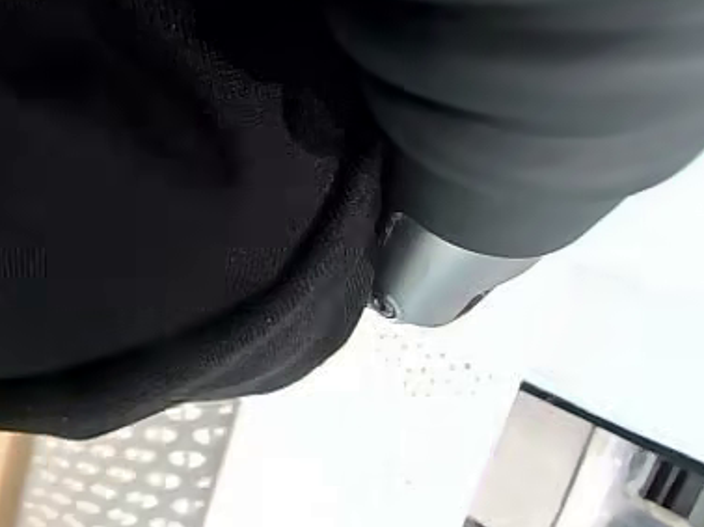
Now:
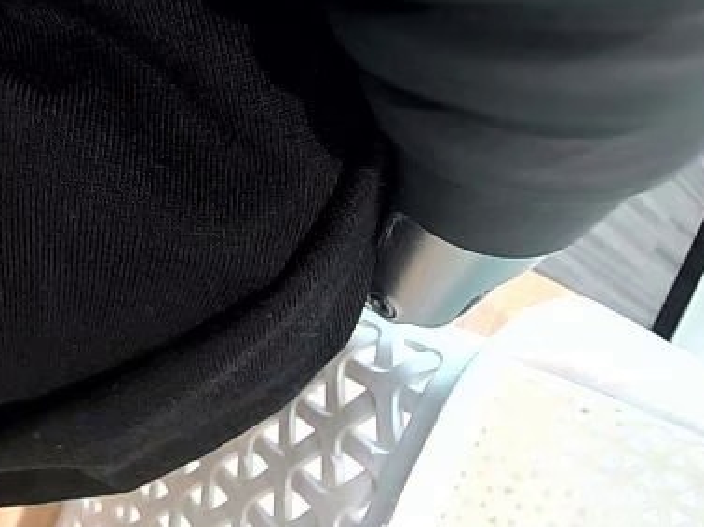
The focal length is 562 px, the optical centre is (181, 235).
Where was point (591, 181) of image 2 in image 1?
on the gripper
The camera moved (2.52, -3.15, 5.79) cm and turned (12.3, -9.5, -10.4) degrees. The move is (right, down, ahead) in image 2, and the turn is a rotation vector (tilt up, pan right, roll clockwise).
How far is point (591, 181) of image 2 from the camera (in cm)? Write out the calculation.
Same point in image 1: it moves with the camera, so can't triangulate
Depth ≈ 6.5 cm
